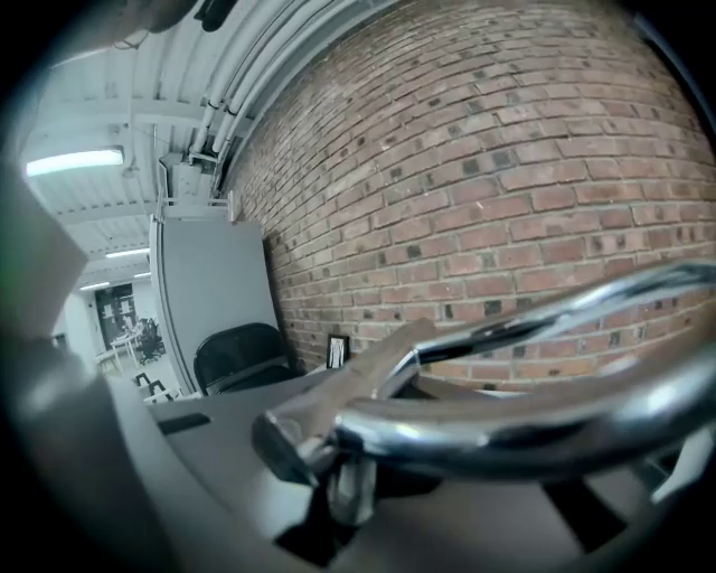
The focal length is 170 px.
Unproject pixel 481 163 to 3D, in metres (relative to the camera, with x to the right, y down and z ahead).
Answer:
(0.289, -0.296, 0.306)

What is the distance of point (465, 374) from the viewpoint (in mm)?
406

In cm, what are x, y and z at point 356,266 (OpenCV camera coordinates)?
(-2.1, -6.5, 57.5)

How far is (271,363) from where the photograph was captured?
0.733 metres

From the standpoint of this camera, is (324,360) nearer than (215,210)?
Yes

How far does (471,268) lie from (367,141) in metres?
0.515

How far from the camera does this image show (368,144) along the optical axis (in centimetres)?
46.5

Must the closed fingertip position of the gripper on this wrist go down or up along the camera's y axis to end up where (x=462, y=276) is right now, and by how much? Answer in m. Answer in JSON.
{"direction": "up", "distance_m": 0.075}

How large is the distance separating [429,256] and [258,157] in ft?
4.421

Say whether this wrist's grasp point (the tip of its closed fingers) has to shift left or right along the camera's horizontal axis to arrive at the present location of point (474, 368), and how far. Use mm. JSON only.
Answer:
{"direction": "right", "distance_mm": 318}

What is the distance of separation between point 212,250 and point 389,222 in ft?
2.561

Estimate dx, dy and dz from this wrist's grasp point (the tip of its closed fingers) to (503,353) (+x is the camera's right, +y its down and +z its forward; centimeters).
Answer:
(37.0, 12.0, 23.5)

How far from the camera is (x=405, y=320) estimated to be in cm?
49.8

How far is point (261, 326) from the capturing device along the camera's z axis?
2.409ft

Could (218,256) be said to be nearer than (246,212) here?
Yes

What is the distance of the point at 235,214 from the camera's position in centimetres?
122.7

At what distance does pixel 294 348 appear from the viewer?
93.5 cm

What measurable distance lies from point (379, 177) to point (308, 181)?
0.366 m

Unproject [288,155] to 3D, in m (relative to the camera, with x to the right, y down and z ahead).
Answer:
(-0.394, -0.693, 0.720)

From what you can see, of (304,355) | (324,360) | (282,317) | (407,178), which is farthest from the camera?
(282,317)

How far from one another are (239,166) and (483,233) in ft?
6.375

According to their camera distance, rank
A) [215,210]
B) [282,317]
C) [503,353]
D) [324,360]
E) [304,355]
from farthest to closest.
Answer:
[215,210], [282,317], [304,355], [324,360], [503,353]

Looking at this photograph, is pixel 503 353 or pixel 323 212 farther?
pixel 323 212

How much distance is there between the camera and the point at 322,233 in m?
0.645

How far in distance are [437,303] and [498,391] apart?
313 mm

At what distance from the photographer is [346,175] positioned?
0.537 metres

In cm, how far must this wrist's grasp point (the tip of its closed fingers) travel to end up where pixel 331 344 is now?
61.9
